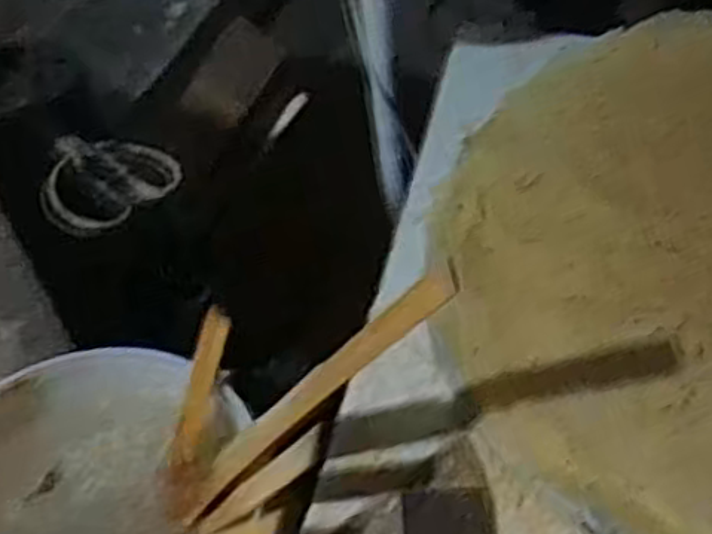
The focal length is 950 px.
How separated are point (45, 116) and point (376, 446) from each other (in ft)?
1.49

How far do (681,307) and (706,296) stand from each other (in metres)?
0.03

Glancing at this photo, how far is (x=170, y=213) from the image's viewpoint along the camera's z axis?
122.9cm

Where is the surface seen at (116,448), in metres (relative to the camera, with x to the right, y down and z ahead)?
(-0.198, 0.153, 0.844)

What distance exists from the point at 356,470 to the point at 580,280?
253 millimetres

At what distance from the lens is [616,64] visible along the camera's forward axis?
0.97 m

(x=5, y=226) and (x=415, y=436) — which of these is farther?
(x=5, y=226)

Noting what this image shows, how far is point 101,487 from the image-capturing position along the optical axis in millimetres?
832

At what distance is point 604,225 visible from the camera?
853mm

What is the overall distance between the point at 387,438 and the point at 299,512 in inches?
3.57

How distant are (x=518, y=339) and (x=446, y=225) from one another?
14.2 cm

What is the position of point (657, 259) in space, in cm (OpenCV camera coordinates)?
(27.0, -0.6, 81.9)

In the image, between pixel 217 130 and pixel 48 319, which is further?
pixel 217 130

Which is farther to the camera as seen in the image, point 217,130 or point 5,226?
point 217,130

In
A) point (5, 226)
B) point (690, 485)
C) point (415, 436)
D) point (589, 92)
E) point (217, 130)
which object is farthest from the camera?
point (217, 130)

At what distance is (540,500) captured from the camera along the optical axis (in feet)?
2.30

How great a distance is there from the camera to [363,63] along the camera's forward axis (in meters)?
1.15

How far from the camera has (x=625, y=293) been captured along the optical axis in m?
0.79

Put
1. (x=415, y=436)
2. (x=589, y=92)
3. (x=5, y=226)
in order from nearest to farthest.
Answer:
(x=415, y=436), (x=5, y=226), (x=589, y=92)

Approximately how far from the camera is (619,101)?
3.133 ft

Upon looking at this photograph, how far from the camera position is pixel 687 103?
0.94 m

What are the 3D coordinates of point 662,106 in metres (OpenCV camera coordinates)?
(0.318, -0.167, 0.945)

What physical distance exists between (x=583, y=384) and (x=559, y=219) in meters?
0.20
